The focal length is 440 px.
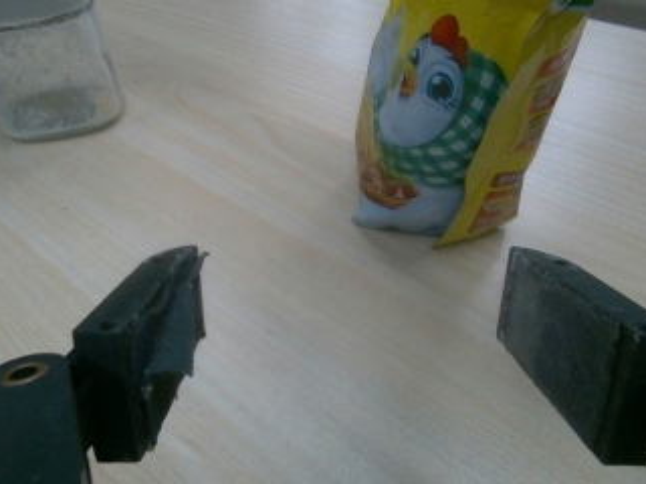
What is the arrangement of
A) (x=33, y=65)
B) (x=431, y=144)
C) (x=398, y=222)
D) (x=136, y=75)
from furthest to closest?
(x=136, y=75)
(x=33, y=65)
(x=398, y=222)
(x=431, y=144)

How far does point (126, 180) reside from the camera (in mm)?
233

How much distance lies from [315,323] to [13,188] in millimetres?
182

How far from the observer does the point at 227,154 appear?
251 mm

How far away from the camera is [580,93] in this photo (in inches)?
12.13

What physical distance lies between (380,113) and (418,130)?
23mm

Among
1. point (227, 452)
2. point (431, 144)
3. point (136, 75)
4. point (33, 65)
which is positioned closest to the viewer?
point (227, 452)

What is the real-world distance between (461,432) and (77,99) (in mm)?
258

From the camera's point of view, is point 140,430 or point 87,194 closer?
point 140,430

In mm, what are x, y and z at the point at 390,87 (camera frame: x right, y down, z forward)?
(26, -59, 167)

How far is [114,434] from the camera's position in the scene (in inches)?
2.64

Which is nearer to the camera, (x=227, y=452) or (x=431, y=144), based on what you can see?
(x=227, y=452)

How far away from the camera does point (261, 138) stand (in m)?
0.263

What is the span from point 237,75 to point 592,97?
0.249m

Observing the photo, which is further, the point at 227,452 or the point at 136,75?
the point at 136,75

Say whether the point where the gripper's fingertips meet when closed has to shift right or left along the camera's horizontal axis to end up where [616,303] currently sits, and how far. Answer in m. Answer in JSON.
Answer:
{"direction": "right", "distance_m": 0.043}

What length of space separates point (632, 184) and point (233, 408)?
23.4 centimetres

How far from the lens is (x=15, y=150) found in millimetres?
253

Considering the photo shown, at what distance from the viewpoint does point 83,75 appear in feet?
0.793

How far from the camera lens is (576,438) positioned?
0.478 feet

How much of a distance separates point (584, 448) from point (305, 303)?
0.352 feet

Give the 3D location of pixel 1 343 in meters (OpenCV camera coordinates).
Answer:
(-0.123, 0.039, 0.163)

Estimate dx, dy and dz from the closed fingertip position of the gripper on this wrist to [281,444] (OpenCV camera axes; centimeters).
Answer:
(-1.9, 5.9, 2.9)

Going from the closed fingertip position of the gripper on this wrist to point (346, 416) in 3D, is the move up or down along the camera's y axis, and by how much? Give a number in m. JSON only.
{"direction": "down", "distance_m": 0.053}

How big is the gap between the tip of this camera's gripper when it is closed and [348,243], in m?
0.093

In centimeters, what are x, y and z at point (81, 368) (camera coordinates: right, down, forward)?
(-3.6, 1.9, 6.5)

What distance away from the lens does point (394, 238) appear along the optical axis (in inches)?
8.17
